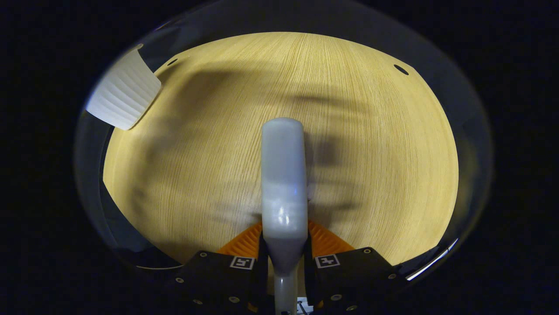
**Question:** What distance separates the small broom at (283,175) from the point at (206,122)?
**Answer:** As the crow flies, the small broom at (283,175) to the point at (206,122) is 134 millimeters.

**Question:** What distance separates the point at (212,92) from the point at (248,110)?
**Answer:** As the crow flies, the point at (212,92) to the point at (248,110) is 78 millimeters.

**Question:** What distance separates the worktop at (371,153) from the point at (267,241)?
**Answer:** As the crow flies, the worktop at (371,153) to the point at (267,241) is 167 millimeters.

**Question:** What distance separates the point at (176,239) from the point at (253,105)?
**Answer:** As the crow flies, the point at (176,239) to the point at (253,105) is 249 millimeters.

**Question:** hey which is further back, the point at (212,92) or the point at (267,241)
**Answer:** In terms of distance to the camera, between the point at (212,92) and the point at (267,241) the larger belongs to the point at (212,92).

